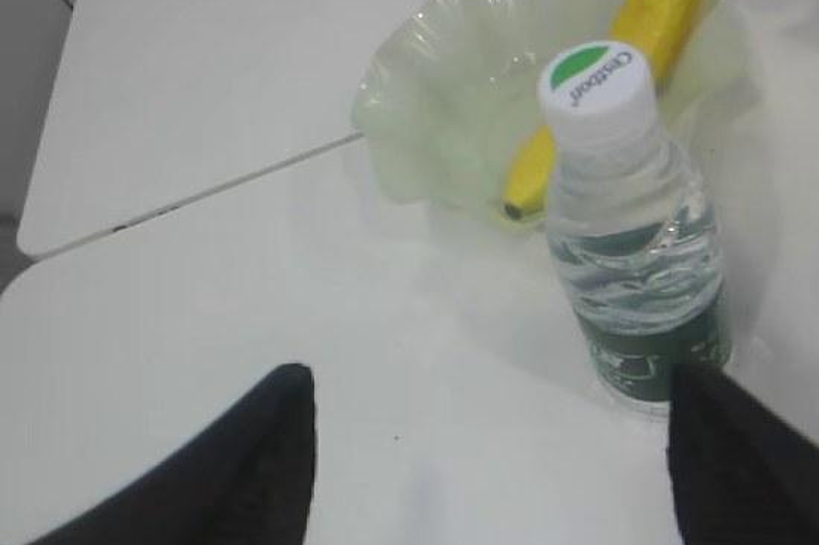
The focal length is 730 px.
* **gripper-frame in-plane end effector move to the banana @ (657, 14):** Right 9.3 centimeters, up 3.4 centimeters
* **TCP to the bottle @ (630, 213) along tool axis:** 11.1 centimeters
* **left or right from the gripper to the bottle @ (630, 213):** Right
